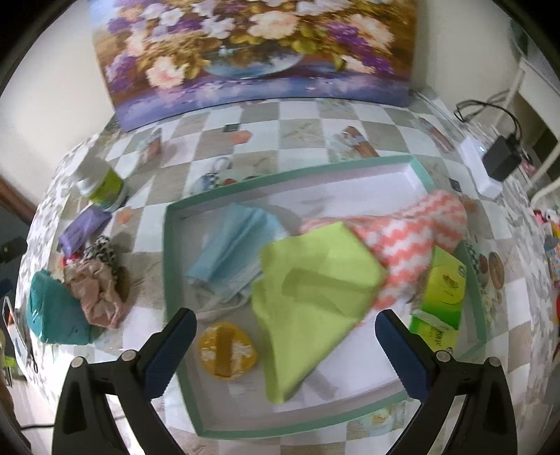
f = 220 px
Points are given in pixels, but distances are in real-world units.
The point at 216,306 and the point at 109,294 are 12.9 cm apart.
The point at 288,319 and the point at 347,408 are 10.4 cm apart.
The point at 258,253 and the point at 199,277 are 5.6 cm apart.
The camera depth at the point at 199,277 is 17.3 cm.
